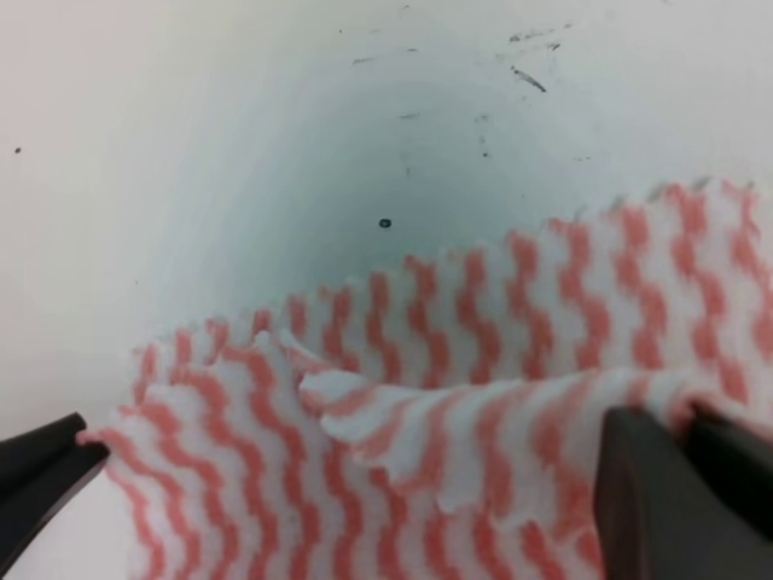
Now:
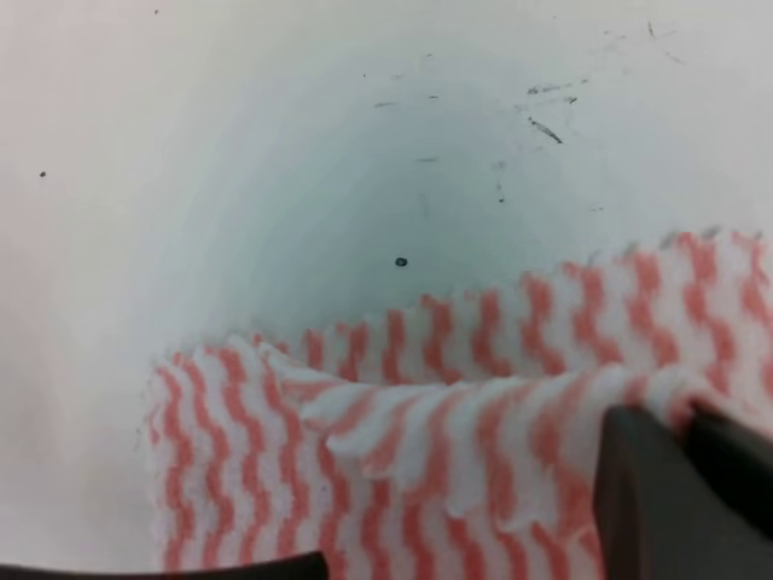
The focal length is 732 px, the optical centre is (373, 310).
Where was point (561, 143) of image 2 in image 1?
[544, 91]
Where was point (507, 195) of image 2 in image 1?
[491, 149]
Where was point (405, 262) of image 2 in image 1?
[389, 223]
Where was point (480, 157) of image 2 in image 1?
[462, 111]
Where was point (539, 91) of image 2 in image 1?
[521, 38]
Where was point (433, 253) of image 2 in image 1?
[415, 212]
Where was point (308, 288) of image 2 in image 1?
[290, 253]
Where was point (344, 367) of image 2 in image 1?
[328, 333]
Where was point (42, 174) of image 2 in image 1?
[17, 151]
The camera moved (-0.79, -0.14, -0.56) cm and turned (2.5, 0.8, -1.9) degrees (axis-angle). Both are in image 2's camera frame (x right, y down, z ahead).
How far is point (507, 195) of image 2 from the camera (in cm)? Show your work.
In image 1: (491, 149)
Lens distortion: small
With the camera's turn undone = (491, 149) rotated by (-2.5, -0.8, 1.9) degrees = (484, 186)
Shift in x = 484 - 507 = -23 px
Pixels from centre = 484 - 373 = 111 px
Depth = (focal length * move right - pixels from centre * move ahead) / shift = (732 * (-0.79) - 111 * (-0.56)) / (-23) = (-578.28 - (-62.16)) / (-23) = -516.12 / (-23) = 22.4 cm
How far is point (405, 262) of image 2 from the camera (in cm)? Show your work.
In image 1: (389, 223)
Lens distortion: small
With the camera's turn undone = (389, 223) rotated by (-2.5, -0.8, 1.9) degrees = (381, 256)
Shift in x = 381 - 405 = -24 px
Pixels from centre = 381 - 373 = 8 px
Depth = (focal length * move right - pixels from centre * move ahead) / shift = (732 * (-0.79) - 8 * (-0.56)) / (-24) = (-578.28 - (-4.48)) / (-24) = -573.8 / (-24) = 23.9 cm
